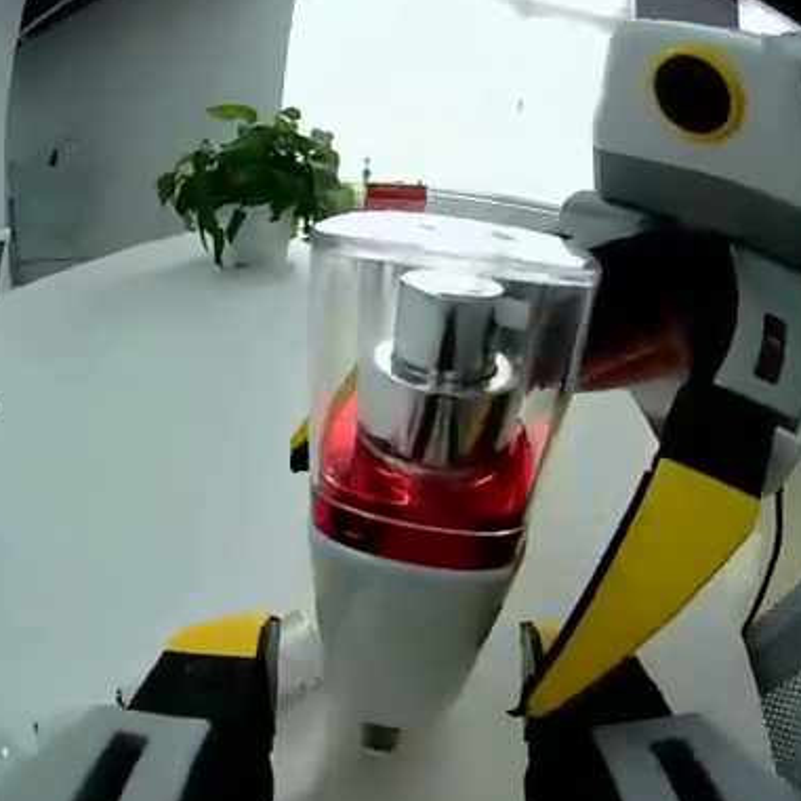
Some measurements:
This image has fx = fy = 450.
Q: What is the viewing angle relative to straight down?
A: 62°
